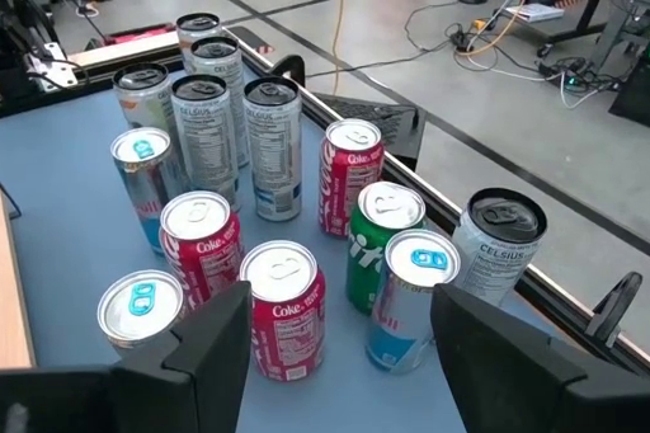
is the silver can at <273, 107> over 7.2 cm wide no
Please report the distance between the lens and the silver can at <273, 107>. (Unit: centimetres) 38.2 cm
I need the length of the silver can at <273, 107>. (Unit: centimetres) 15.7 cm
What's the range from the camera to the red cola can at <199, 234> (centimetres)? 31.2 cm
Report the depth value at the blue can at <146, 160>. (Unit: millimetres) 358 mm
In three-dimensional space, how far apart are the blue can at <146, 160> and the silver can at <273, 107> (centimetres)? 12.3 cm
